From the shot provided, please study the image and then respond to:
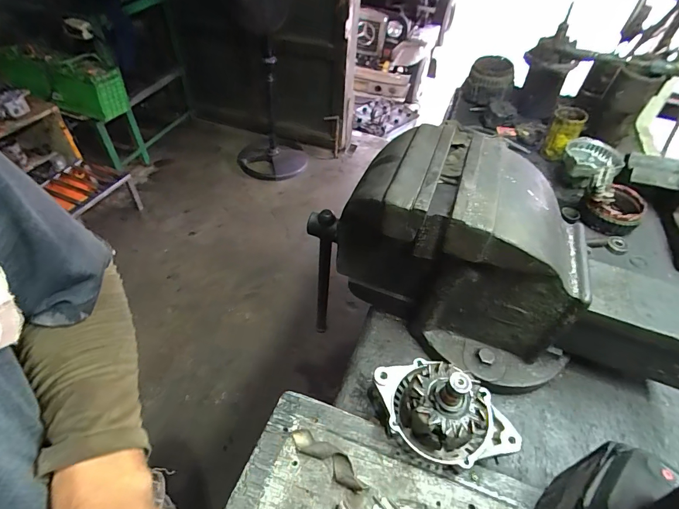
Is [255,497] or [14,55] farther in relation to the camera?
[14,55]

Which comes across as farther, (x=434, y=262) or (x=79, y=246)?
(x=434, y=262)

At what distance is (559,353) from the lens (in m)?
0.551

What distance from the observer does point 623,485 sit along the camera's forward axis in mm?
305

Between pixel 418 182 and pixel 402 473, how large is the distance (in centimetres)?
34.5

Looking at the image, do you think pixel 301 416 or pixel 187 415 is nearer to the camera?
pixel 301 416

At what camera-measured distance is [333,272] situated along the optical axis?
5.280ft

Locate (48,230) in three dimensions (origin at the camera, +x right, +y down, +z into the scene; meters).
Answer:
(-0.204, -0.017, 0.264)

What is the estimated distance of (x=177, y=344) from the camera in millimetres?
1528

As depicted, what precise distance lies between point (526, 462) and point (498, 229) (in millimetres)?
330

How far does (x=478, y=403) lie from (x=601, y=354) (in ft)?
0.763

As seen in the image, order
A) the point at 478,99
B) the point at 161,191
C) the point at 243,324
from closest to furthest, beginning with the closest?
the point at 478,99
the point at 243,324
the point at 161,191

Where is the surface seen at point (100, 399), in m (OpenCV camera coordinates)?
(-0.173, 0.105, 0.272)

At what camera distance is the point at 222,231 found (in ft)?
6.686

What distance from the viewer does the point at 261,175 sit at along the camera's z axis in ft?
7.663

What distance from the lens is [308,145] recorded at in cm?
253.7

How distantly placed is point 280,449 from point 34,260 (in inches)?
13.22

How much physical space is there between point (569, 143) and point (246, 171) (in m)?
1.856

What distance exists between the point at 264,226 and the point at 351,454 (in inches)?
65.26

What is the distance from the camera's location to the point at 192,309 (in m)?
1.638

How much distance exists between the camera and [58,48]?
5.727 feet

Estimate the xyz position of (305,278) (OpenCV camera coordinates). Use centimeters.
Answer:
(-15.9, 11.3, 174.7)

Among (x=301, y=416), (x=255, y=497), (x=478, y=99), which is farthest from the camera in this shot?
(x=478, y=99)
